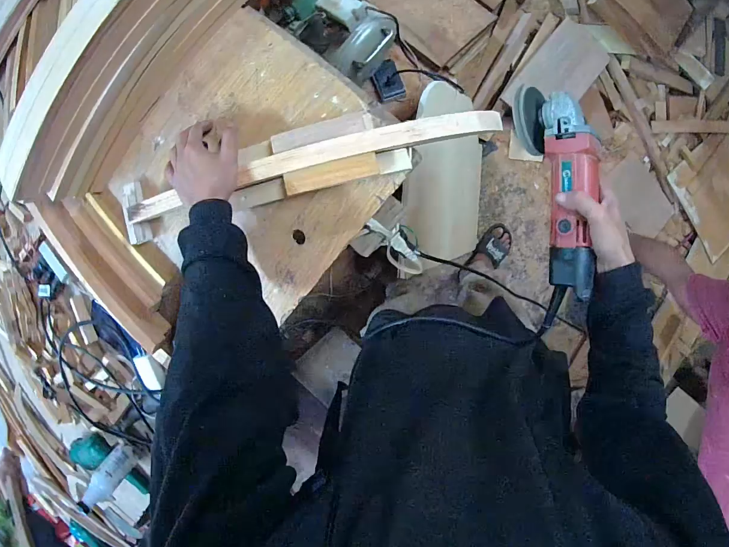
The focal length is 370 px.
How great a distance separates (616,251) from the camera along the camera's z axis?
0.33 metres

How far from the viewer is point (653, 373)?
0.30 m

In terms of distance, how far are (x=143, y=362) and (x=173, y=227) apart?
222mm

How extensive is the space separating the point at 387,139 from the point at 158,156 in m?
0.35

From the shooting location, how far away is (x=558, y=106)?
1.189 ft

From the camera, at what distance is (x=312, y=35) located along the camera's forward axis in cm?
71.9

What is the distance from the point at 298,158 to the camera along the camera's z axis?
0.41 m

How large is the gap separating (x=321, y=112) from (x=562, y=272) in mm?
353

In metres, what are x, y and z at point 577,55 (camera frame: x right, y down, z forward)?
(0.674, -0.711, 0.896)

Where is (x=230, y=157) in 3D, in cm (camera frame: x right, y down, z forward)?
(-16.3, -13.5, 40.5)

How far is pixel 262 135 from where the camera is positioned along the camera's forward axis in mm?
451

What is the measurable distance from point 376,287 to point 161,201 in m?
0.88

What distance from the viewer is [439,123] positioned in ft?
1.25

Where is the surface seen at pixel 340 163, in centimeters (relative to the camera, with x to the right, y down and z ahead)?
(-3.0, -12.5, 41.3)

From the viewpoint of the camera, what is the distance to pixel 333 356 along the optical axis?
1.01 m

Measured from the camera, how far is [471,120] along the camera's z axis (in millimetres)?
382
